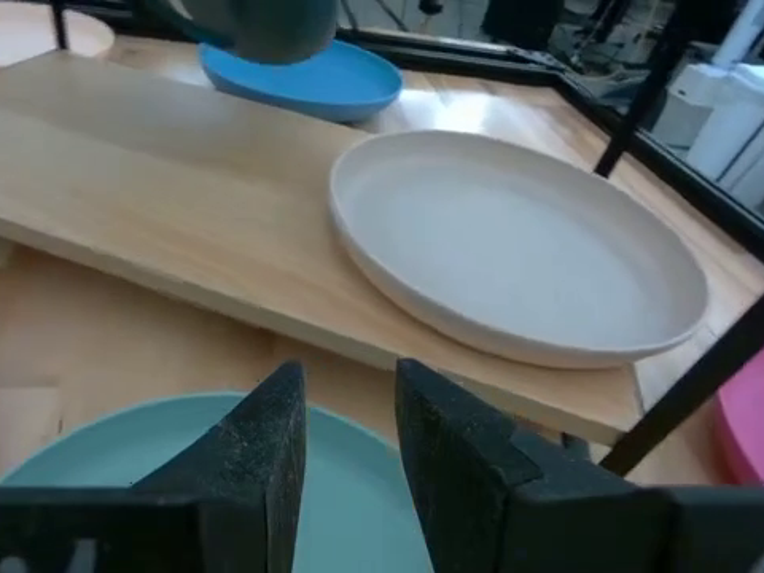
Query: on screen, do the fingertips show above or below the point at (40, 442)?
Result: above
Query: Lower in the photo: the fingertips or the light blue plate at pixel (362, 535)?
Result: the light blue plate at pixel (362, 535)
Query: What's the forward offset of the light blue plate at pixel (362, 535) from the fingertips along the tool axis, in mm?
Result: 54mm
